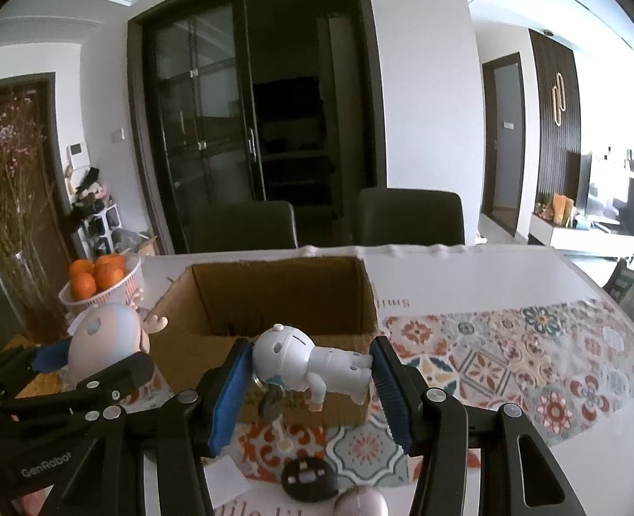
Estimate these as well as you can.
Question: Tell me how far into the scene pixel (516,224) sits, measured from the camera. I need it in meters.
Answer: 2.450 meters

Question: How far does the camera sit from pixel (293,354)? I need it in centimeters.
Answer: 10.0 centimeters

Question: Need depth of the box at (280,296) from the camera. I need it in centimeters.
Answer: 35.7 centimeters

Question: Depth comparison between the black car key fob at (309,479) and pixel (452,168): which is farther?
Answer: Pixel (452,168)

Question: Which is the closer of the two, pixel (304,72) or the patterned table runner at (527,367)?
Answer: The patterned table runner at (527,367)

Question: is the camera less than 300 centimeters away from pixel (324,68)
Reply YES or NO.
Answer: YES

